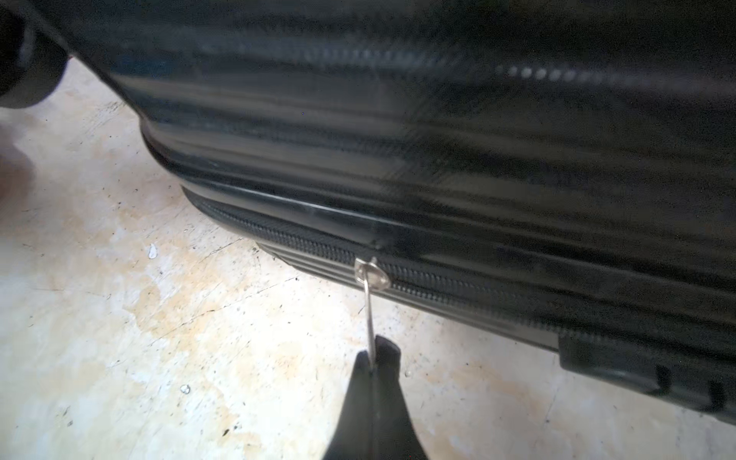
Depth-wise, of the point at (x=418, y=413) and the point at (x=124, y=310), the nearer is the point at (x=418, y=413).
Of the point at (x=353, y=432) and the point at (x=266, y=320), the shallower in depth is the point at (x=353, y=432).
The distance of the point at (x=484, y=356) from the point at (x=418, y=413) is about 6 centimetres.
The estimated distance from the point at (x=110, y=245) to the point at (x=353, y=432) is 33 centimetres.
From the viewpoint of this photo, the point at (x=484, y=356) is 18 centimetres away.
In this image, the depth of the point at (x=110, y=245) is roughly 26 centimetres.
